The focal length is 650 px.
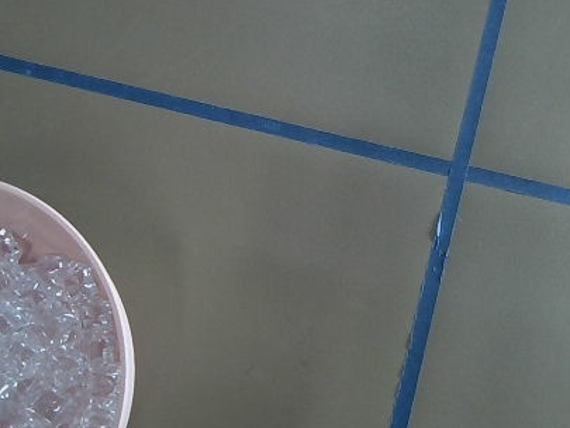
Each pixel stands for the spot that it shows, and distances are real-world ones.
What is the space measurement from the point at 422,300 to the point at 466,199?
0.228 feet

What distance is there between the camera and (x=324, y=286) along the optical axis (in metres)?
0.397

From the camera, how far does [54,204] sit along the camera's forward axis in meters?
0.419

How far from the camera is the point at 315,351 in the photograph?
0.388 m

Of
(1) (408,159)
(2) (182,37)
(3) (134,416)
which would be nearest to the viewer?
(3) (134,416)

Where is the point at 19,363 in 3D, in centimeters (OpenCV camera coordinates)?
(-14.5, 8.2, 35.4)

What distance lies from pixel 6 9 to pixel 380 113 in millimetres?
265

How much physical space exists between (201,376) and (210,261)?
0.231 feet

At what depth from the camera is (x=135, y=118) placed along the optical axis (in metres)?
0.430

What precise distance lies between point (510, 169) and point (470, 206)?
3.5 cm

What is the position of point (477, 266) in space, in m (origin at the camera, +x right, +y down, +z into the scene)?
(0.117, 0.032, 0.394)

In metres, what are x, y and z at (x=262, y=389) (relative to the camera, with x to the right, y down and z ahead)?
(-0.013, 0.105, 0.385)

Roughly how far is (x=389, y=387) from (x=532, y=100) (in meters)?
0.203

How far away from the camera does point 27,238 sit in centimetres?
37.4

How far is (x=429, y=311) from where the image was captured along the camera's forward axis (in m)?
0.389

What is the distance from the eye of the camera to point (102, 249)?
1.345 ft

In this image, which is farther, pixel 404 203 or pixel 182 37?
pixel 182 37

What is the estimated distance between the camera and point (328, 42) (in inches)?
17.09

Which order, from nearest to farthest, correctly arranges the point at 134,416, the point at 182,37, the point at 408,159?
the point at 134,416 → the point at 408,159 → the point at 182,37

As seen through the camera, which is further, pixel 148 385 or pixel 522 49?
pixel 522 49

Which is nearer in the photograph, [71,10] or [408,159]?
[408,159]

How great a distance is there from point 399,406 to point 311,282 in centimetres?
9.0

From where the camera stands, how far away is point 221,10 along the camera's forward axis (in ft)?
1.458
